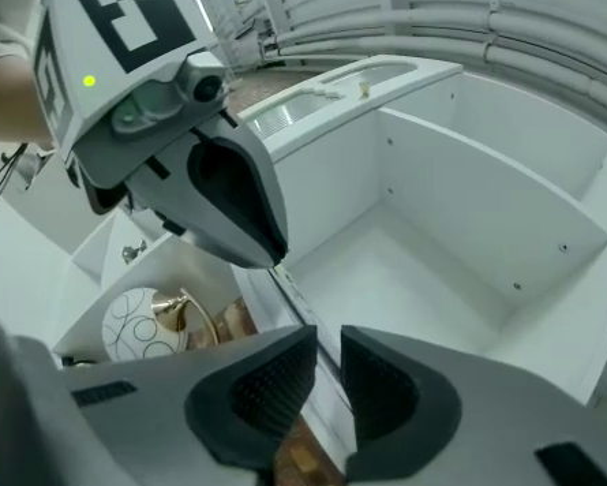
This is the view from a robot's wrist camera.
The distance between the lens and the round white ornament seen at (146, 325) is 23.2 cm.
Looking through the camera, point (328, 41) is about 126.9 cm away.
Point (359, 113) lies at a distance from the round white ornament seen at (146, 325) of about 43.7 cm.
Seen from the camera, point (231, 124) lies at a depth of 12.4 cm.
